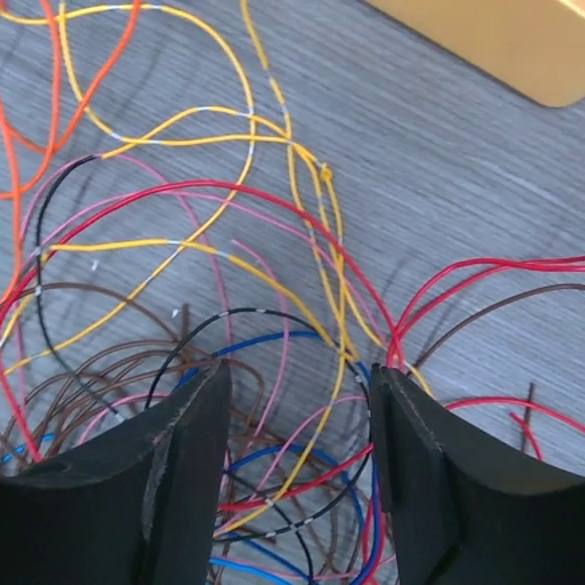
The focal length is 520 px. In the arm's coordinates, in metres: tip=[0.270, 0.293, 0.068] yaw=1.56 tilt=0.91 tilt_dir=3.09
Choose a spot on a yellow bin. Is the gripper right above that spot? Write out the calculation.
Yellow bin: at (555, 49)
Spot straight below the gripper: (298, 371)
Gap right in the image ≈ 0.080 m
Gap up in the image ≈ 0.106 m
Image right, in the arm's axes = (cos(yaw), sin(yaw)) = (cos(1.56), sin(1.56)) = (0.011, 1.000)
Image up, in the arm's axes = (-sin(yaw), cos(yaw)) = (-1.000, 0.011)
Move = gap right × image right + gap up × image up = 0.080 × (0.011, 1.000) + 0.106 × (-1.000, 0.011) = (-0.105, 0.081) m
New position = tip + move = (0.270, 0.293) + (-0.105, 0.081) = (0.165, 0.374) m
Distance to move = √((-0.105)² + 0.081²) = 0.133 m
Lined up (within 0.02 m)? 0.133 ≥ 0.02, so no
